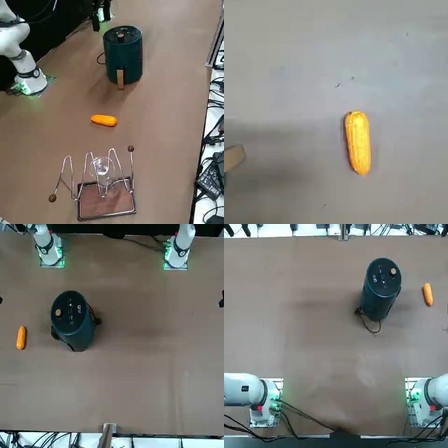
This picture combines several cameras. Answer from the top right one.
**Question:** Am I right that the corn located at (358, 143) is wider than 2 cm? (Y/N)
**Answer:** Y.

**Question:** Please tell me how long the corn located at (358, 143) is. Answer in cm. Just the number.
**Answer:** 13.2

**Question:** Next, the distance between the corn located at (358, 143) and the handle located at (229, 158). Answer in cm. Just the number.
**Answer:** 25.6

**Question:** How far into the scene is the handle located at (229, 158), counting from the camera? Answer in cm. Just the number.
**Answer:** 51.5

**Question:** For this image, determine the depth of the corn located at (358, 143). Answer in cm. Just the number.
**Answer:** 55.1

